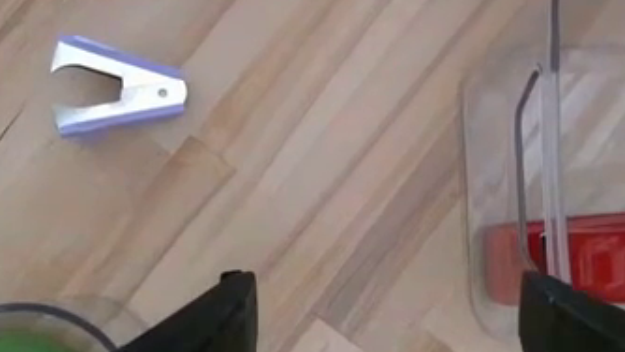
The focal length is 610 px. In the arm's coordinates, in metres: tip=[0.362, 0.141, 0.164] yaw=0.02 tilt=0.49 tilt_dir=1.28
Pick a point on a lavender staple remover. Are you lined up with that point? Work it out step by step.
Lavender staple remover: at (148, 90)
Spot straight below the gripper: (301, 285)
Offset right in the image: about -0.067 m
Offset up in the image: about 0.082 m
Image right, in the arm's axes = (cos(yaw), sin(yaw)) = (cos(0.02), sin(0.02)) = (1.000, 0.020)
Image up, in the arm's axes = (-sin(yaw), cos(yaw)) = (-0.020, 1.000)
Move = offset right * image right + offset up * image up = -0.067 * (1.000, 0.020) + 0.082 * (-0.020, 1.000) = (-0.069, 0.081) m
New position = tip + move = (0.362, 0.141) + (-0.069, 0.081) = (0.293, 0.222) m
Distance to move = sqrt((-0.069)^2 + 0.081^2) = 0.106 m
Lined up (within 0.02 m)? 0.106 >= 0.02, so no
